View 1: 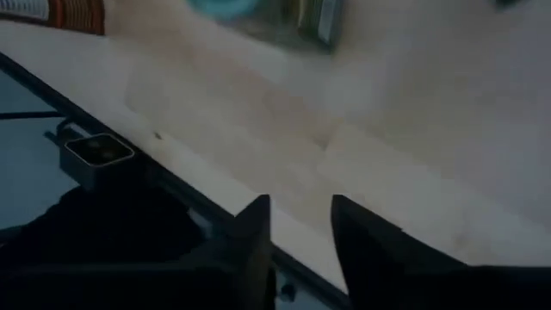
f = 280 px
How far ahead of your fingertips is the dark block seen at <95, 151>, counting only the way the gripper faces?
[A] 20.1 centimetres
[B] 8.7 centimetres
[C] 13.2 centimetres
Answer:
[C] 13.2 centimetres
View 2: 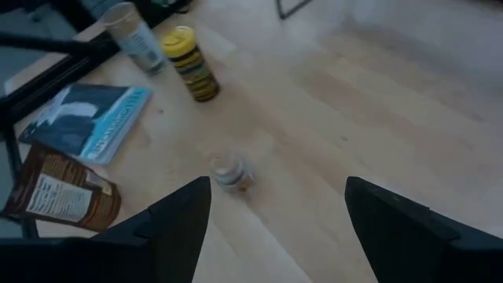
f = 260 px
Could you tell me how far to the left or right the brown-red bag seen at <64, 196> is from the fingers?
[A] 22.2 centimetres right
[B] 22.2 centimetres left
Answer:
[B] 22.2 centimetres left
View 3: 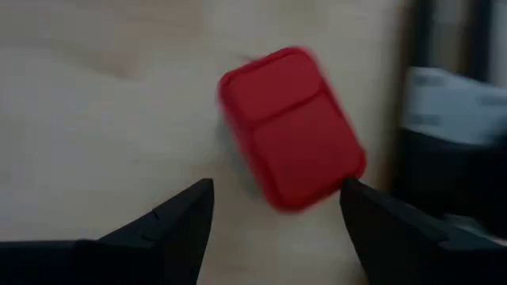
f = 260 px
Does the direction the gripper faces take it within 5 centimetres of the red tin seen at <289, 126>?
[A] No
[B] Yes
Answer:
[B] Yes
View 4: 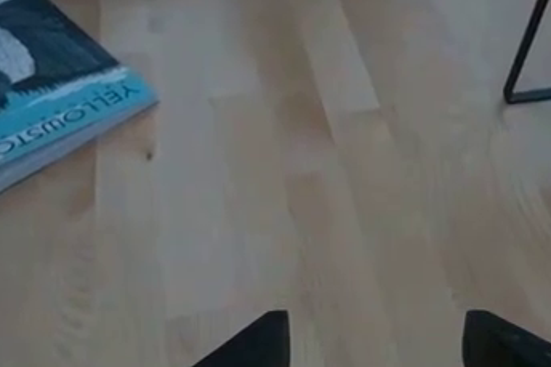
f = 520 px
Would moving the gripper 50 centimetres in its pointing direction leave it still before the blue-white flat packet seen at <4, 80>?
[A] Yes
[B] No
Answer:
[B] No
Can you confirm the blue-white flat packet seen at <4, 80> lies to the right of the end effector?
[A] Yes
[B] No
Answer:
[B] No
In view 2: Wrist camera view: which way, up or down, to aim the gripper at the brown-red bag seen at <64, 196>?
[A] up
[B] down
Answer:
[B] down
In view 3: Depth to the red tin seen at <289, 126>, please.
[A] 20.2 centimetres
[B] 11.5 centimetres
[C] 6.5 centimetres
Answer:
[B] 11.5 centimetres
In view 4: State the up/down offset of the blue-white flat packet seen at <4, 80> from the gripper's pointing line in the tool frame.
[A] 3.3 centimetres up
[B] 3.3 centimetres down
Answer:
[A] 3.3 centimetres up
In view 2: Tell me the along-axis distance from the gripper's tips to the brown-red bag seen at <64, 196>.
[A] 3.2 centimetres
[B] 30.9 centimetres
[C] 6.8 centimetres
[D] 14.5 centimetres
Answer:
[D] 14.5 centimetres
